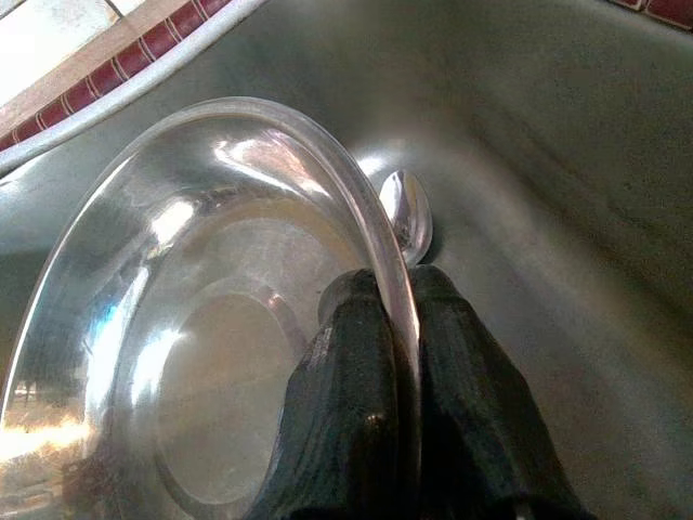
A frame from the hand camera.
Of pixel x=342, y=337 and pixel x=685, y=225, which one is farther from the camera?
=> pixel x=685, y=225
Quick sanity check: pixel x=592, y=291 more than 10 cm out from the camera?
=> Yes.
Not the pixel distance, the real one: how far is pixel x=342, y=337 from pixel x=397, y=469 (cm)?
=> 2.2
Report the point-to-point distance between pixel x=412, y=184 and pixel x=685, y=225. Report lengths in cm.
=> 16.4
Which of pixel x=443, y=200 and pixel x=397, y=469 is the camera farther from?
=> pixel x=443, y=200
